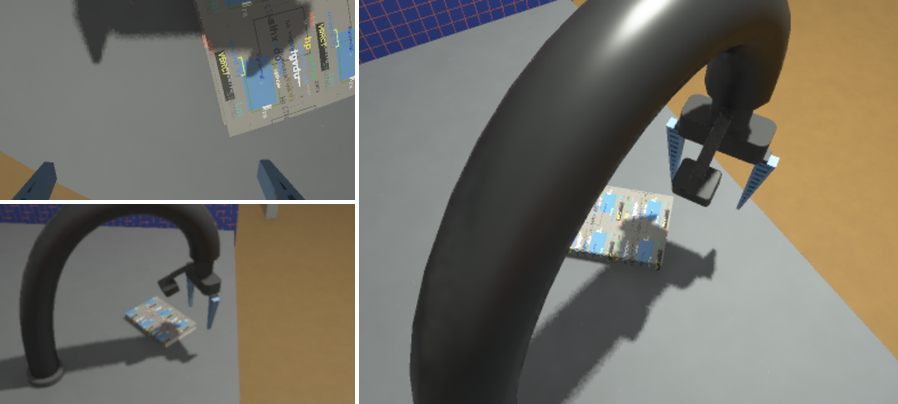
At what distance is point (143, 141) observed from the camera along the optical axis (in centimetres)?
22.9

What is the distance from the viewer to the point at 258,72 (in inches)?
7.73

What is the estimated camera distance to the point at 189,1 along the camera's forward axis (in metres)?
0.194

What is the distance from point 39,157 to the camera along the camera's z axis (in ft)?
0.746
